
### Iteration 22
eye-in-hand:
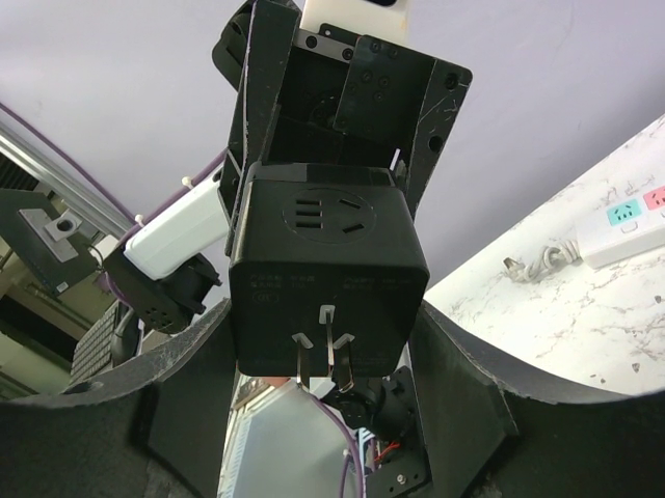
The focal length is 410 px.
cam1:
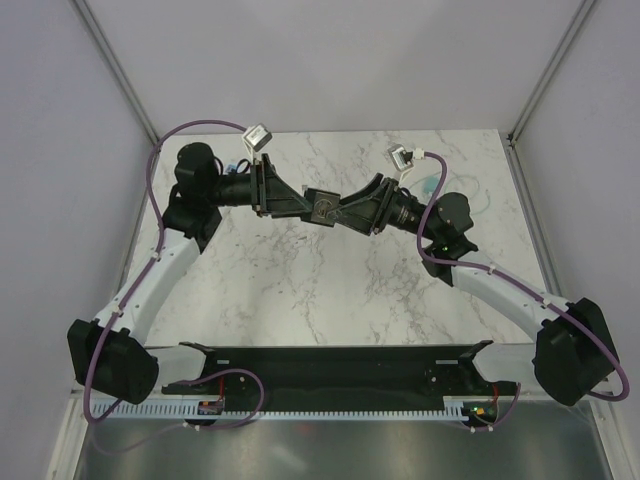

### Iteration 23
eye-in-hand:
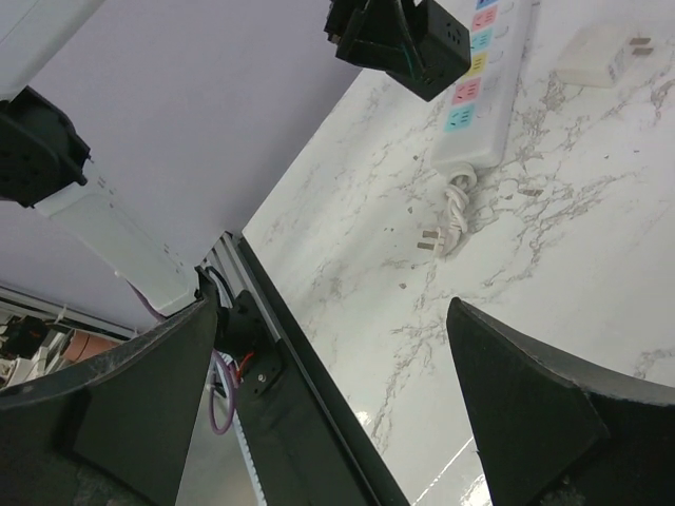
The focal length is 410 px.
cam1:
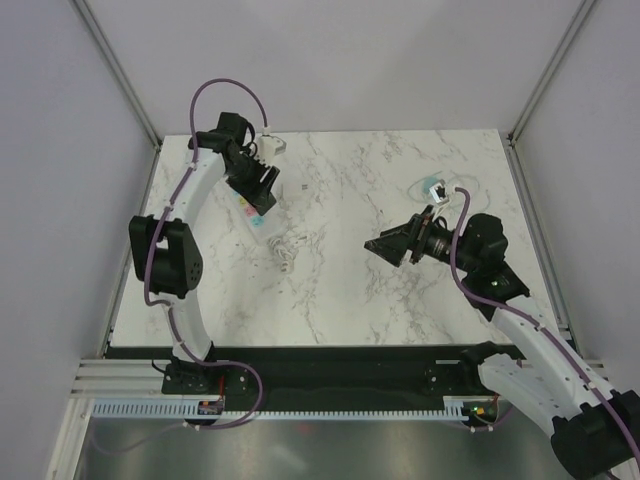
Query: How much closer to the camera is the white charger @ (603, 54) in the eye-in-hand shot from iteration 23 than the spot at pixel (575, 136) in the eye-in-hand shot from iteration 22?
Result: 299 mm
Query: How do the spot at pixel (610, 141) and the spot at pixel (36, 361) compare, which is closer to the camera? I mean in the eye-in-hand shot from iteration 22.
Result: The spot at pixel (610, 141)
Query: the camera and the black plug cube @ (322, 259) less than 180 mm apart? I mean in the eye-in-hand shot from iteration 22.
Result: Yes
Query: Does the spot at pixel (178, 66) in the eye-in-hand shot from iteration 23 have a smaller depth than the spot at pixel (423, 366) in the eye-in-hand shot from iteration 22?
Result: No
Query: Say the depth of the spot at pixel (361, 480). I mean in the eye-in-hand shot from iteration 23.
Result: 407 mm
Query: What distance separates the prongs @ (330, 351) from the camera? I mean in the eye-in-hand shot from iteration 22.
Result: 131 mm
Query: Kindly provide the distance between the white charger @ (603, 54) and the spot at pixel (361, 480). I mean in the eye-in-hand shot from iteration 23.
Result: 480 mm
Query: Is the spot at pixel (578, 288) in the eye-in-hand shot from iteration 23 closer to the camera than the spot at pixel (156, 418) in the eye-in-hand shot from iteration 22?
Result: No
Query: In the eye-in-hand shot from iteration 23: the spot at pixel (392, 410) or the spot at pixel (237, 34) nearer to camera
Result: The spot at pixel (392, 410)
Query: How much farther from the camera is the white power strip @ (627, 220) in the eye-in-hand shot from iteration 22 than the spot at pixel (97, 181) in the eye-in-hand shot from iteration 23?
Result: 90 mm
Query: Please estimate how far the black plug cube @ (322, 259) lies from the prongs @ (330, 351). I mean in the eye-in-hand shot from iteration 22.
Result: 33 mm
